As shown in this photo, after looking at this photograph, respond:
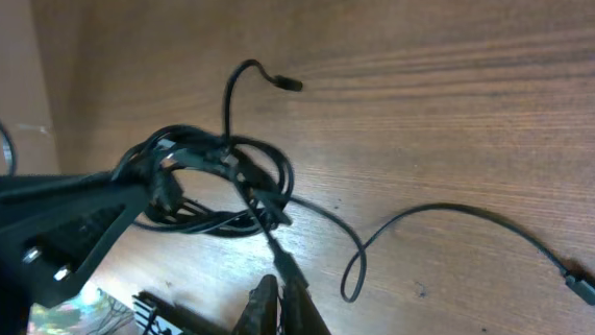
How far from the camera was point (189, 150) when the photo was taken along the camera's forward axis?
0.168 metres

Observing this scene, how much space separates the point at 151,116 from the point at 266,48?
0.257 meters

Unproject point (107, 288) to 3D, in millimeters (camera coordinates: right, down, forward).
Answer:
(-440, 280, 761)

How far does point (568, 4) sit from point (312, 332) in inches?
9.68

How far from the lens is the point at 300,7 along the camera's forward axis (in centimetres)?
31.6

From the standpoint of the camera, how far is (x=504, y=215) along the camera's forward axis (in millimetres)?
243

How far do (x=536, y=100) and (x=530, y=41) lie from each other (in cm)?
3.7

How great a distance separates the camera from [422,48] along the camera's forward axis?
0.257m

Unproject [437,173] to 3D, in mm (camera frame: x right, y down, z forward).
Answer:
(108, 5, 266)

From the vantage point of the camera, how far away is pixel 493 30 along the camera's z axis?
228 millimetres

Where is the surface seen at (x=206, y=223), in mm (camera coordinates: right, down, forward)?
(-59, 36, 216)

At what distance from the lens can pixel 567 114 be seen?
0.698ft

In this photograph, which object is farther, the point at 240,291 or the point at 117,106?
the point at 117,106

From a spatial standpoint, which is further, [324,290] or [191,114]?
[191,114]

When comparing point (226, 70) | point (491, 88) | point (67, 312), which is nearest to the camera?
point (491, 88)

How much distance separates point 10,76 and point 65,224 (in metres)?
0.815

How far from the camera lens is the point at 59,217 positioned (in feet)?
0.533

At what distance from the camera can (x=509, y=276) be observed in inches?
9.73

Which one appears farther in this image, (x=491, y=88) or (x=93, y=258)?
(x=491, y=88)

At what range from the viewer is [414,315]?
11.75 inches

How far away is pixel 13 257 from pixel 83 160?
66.2 cm

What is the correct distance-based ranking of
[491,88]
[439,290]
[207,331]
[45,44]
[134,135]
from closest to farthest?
[491,88], [439,290], [207,331], [134,135], [45,44]

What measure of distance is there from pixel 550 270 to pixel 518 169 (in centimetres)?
7.1
